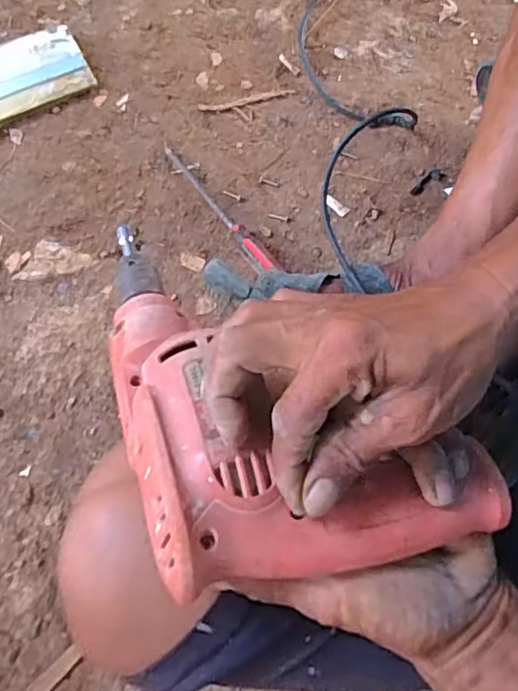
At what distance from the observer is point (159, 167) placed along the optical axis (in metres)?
0.582

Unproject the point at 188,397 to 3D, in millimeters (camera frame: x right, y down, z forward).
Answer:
(-34, 19, 311)

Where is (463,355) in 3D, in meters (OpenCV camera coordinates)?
(0.091, 0.001, 0.253)

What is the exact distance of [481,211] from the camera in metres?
0.461

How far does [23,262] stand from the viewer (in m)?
0.570

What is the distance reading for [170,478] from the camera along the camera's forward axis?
0.950 ft

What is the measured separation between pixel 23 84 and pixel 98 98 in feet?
0.263

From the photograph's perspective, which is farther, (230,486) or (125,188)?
(125,188)

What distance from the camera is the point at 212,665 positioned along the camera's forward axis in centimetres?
33.7

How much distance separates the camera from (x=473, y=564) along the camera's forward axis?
0.320 metres

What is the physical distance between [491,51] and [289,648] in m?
0.624

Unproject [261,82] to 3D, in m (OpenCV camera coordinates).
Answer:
(0.001, -0.307, 0.593)

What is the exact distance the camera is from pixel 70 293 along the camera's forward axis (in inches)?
22.25

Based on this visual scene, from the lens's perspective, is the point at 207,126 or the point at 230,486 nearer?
the point at 230,486

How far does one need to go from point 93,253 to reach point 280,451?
37.8cm

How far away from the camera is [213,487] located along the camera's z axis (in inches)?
11.36

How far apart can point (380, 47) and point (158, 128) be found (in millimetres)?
284

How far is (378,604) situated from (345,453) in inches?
3.06

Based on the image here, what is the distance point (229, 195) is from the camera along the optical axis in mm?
574

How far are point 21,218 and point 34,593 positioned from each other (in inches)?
12.75
